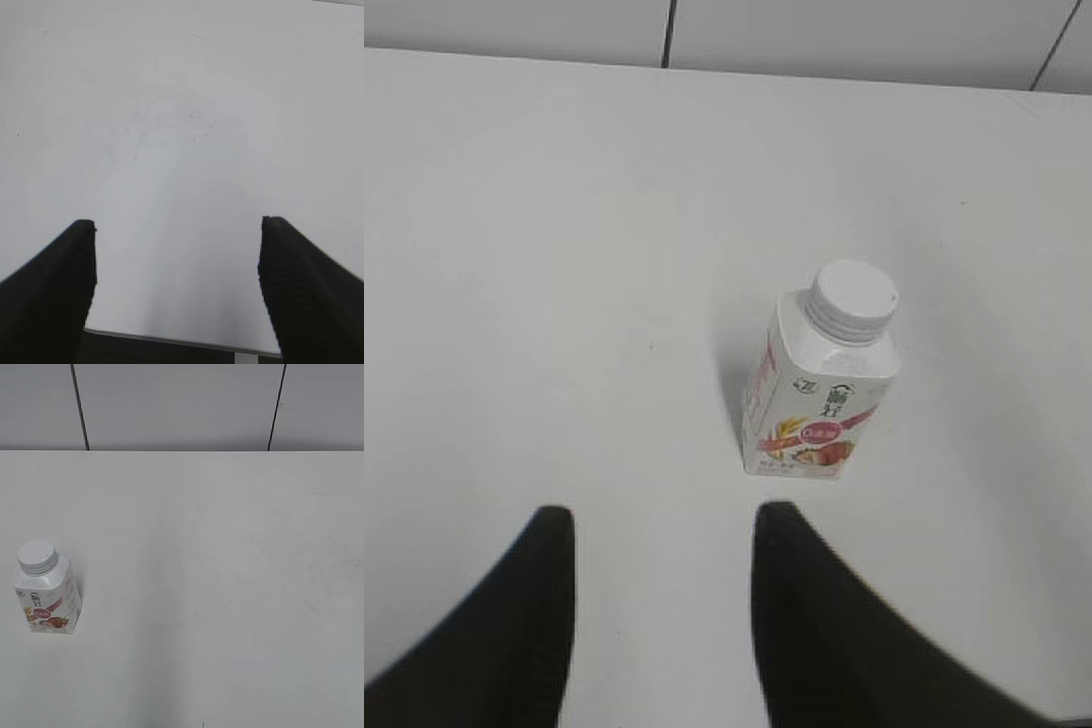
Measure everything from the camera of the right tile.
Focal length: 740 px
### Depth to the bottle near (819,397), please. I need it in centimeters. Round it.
About 36 centimeters

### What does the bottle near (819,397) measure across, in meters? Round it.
About 0.06 meters

